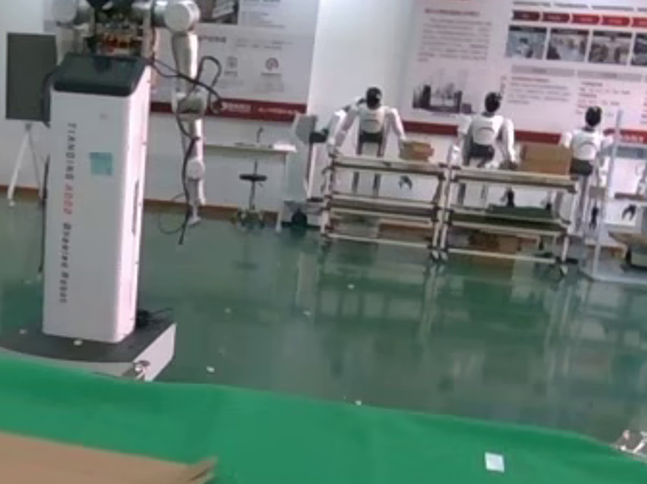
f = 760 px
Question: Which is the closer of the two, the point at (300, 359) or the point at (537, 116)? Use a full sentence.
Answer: In the depth comparison of the point at (300, 359) and the point at (537, 116), the closer one is the point at (300, 359).

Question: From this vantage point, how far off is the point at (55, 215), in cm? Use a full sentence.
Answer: The point at (55, 215) is at a depth of 244 centimeters.

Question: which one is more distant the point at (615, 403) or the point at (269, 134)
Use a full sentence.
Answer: Between the point at (615, 403) and the point at (269, 134), the greater distance from the camera belongs to the point at (269, 134).

